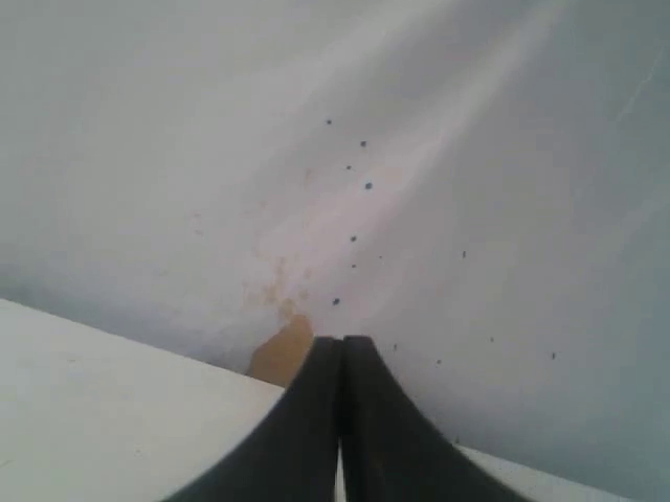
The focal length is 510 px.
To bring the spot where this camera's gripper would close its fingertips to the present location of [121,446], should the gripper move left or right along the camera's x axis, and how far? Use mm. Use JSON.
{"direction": "left", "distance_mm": 204}

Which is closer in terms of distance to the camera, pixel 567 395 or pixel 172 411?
pixel 172 411

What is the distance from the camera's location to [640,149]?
69.2cm

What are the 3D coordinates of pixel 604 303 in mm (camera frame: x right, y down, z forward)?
(386, 108, 739)

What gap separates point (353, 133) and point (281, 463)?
62.7 cm

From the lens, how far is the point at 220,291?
2.331ft

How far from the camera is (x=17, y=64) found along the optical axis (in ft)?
2.10

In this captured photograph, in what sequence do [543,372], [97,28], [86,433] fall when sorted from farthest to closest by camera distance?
1. [543,372]
2. [97,28]
3. [86,433]

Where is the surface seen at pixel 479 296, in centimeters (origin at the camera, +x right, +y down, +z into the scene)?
(20.6, 9.6, 72.4)

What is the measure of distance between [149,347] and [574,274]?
0.59m

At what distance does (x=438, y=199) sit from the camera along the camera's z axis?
69.2 centimetres

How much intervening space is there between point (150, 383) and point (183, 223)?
0.675 ft

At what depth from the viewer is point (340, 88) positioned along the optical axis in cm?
66.2

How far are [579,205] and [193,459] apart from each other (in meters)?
0.57

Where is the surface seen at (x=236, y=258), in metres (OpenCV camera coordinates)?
(-0.132, 0.042, 0.702)

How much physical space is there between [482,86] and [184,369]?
20.67 inches

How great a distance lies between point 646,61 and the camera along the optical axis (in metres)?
0.67

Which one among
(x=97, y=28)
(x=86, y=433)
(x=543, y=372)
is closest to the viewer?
(x=86, y=433)

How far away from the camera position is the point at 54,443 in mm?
472

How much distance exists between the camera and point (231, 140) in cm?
67.1

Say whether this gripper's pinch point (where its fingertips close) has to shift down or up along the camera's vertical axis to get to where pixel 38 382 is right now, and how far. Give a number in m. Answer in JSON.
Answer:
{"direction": "down", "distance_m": 0.130}

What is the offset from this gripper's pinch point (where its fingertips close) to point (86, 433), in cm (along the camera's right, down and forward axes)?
(-23.7, 16.5, 37.8)

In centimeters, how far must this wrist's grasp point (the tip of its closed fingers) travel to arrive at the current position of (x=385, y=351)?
63.6

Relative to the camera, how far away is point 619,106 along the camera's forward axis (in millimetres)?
677

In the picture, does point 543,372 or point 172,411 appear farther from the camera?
point 543,372

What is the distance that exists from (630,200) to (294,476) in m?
0.77

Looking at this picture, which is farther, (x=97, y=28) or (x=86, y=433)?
(x=97, y=28)
